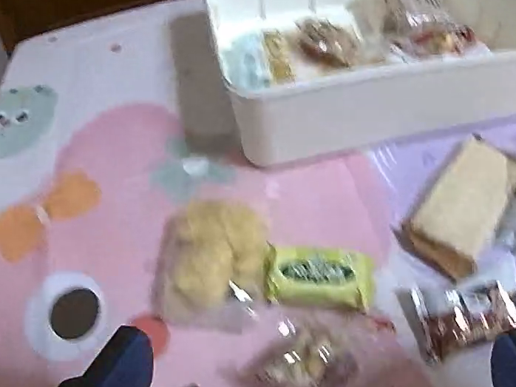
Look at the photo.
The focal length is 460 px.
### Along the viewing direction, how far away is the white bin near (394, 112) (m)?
0.340 meters.

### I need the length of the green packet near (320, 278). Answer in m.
0.066 meters.

